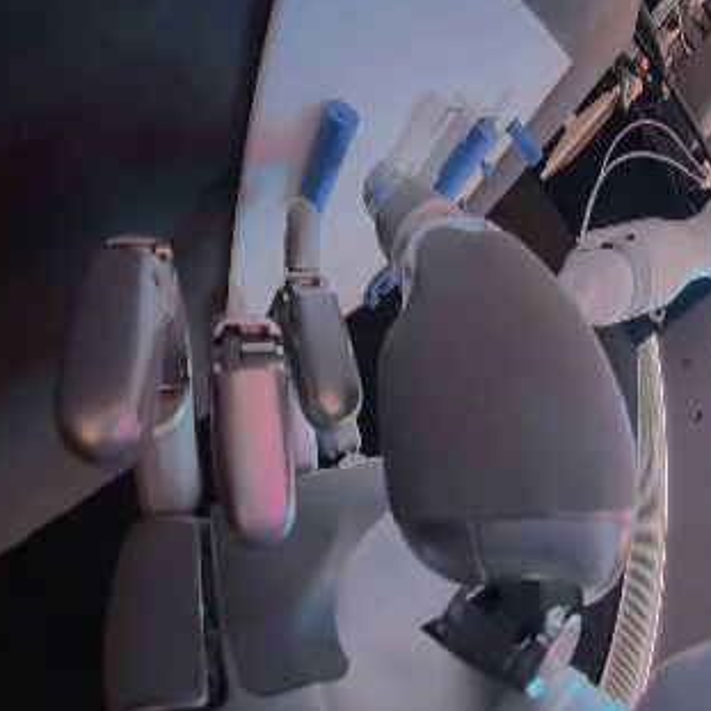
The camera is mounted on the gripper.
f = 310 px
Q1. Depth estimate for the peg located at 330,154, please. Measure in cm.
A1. 11.3 centimeters

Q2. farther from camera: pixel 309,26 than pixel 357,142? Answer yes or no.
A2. No

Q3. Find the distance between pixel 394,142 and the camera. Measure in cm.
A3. 16.5 centimeters

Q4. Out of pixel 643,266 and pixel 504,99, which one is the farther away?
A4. Pixel 643,266

